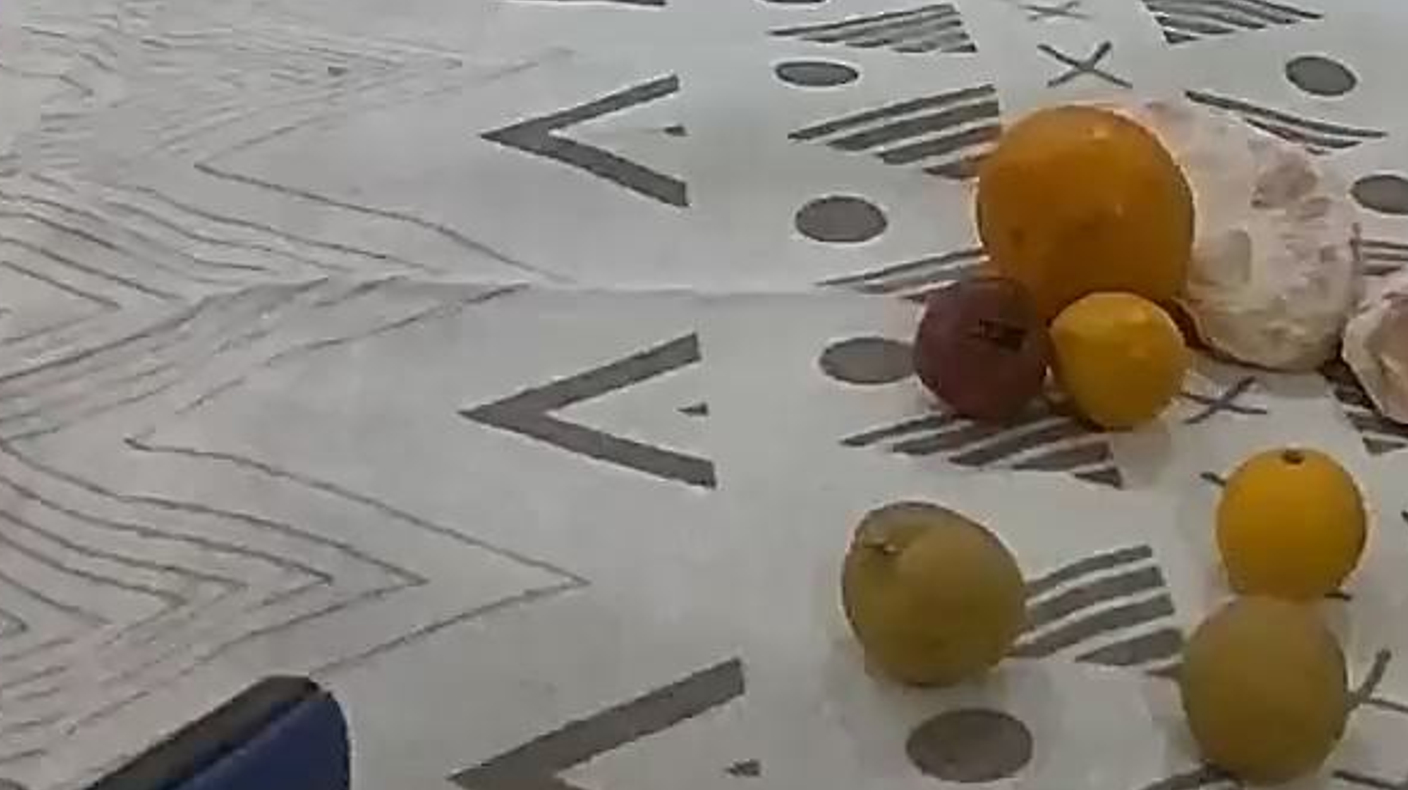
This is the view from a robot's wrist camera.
Given that the dark red fruit near [980, 341] won't move, must the yellowish fruit near [1287, 525] go left or right to reach it?
(1) right
(2) left
=> (2) left
Pick right or left: where is the yellowish fruit near [1287, 525] relative to the yellow-green fruit near [927, 578] in the photo?
(1) right
(2) left
=> (1) right
To land on the dark red fruit near [980, 341], should the yellowish fruit near [1287, 525] move up or down on screen?
(1) down
(2) up
=> (2) up
Is the yellow-green fruit near [927, 578] too wide relative to a 6.5 cm gripper opening?
(1) No
(2) Yes
=> (1) No
In the camera image, is the yellow-green fruit near [927, 578] up or down from the dark red fruit near [980, 341]?
(1) up
(2) down
=> (2) down
